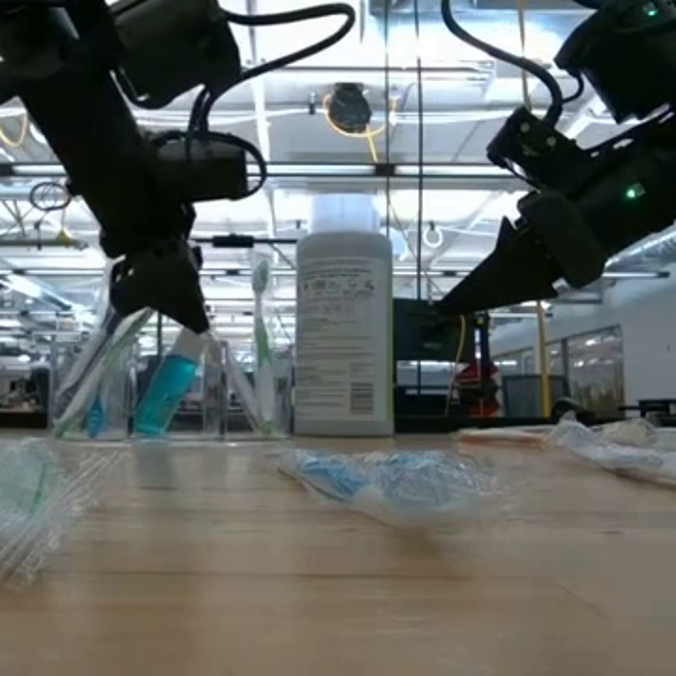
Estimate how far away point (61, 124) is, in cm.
36.5
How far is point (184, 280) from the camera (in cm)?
36.4
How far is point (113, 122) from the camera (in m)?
0.375
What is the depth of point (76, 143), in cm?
37.2
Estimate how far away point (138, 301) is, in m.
0.366
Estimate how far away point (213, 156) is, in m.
0.403
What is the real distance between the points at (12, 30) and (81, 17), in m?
0.042
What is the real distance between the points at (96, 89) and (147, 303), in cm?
13.0
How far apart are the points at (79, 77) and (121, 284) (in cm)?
12.1
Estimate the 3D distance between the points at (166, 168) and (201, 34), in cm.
8.2
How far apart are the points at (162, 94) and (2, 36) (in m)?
0.101
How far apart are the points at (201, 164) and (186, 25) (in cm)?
8.0
